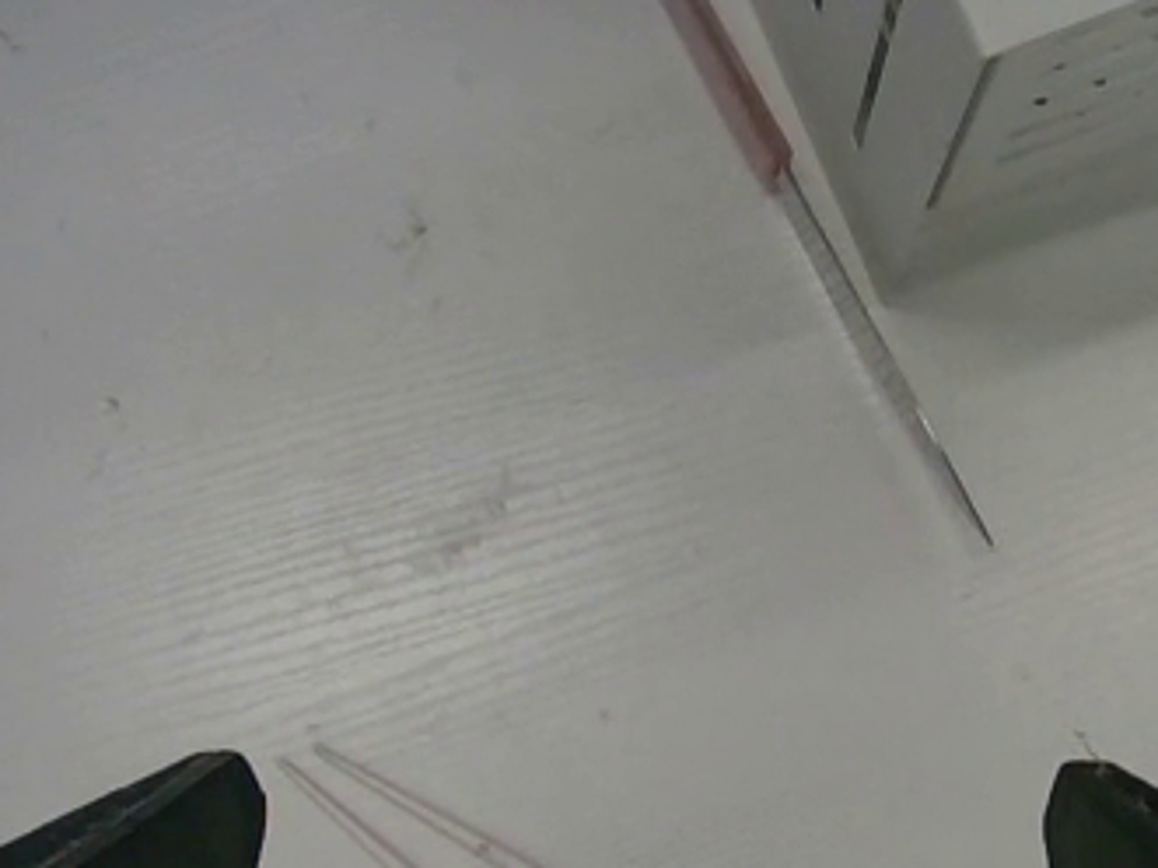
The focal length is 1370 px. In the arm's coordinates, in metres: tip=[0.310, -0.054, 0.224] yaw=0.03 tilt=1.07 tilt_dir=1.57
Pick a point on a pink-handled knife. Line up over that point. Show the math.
Pink-handled knife: at (708, 47)
Going straight down, the gripper lands at: (644, 849)
Error right in the image ≈ 0.016 m
Error up in the image ≈ 0.224 m
Image right, in the arm's axes = (cos(yaw), sin(yaw)) = (cos(0.03), sin(0.03)) = (1.000, 0.030)
Image up, in the arm's axes = (-sin(yaw), cos(yaw)) = (-0.030, 1.000)
Move = error right × image right + error up × image up = 0.016 × (1.000, 0.030) + 0.224 × (-0.030, 1.000) = (0.009, 0.224) m
New position = tip + move = (0.310, -0.054) + (0.009, 0.224) = (0.319, 0.170) m
Length of the move = √(0.009² + 0.224²) = 0.224 m
Lined up before moving (within 0.02 m)? 0.224 ≥ 0.02, so no
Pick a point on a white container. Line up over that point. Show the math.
White container: at (1065, 15)
Going straight down, the gripper lands at: (644, 849)
Error right in the image ≈ 0.078 m
Error up in the image ≈ 0.150 m
Image right, in the arm's axes = (cos(yaw), sin(yaw)) = (cos(0.03), sin(0.03)) = (1.000, 0.030)
Image up, in the arm's axes = (-sin(yaw), cos(yaw)) = (-0.030, 1.000)
Move = error right × image right + error up × image up = 0.078 × (1.000, 0.030) + 0.150 × (-0.030, 1.000) = (0.073, 0.152) m
New position = tip + move = (0.310, -0.054) + (0.073, 0.152) = (0.383, 0.098) m
Length of the move = √(0.073² + 0.152²) = 0.169 m
Lined up before moving (within 0.02 m)? 0.169 ≥ 0.02, so no
